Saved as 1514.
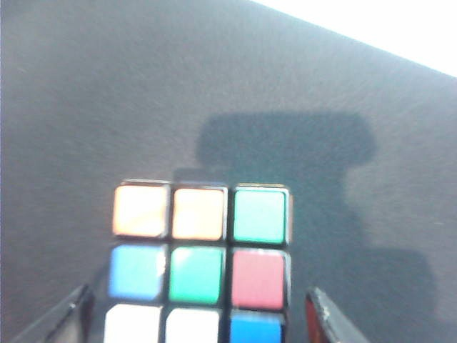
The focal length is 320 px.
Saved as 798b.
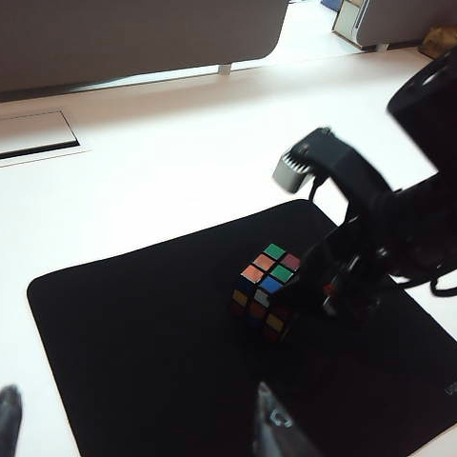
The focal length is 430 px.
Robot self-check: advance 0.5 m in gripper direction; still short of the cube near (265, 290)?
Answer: No.
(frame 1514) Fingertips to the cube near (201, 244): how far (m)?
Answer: ~0.015 m.
